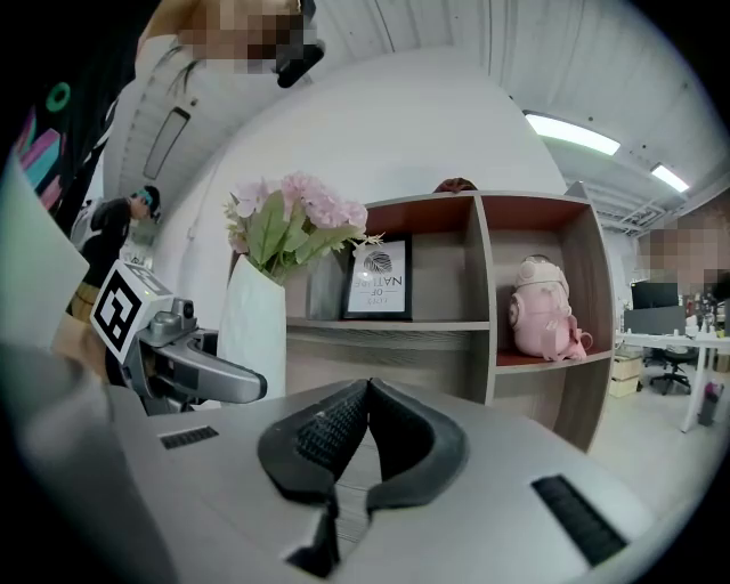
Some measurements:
The vase seen at 253,332 and the surface at 428,237 are 0.412 metres apart.
The surface at 457,373 and the surface at 373,339 are 0.210 metres apart.
The surface at 318,284 and the surface at 298,187 are 0.251 metres apart.
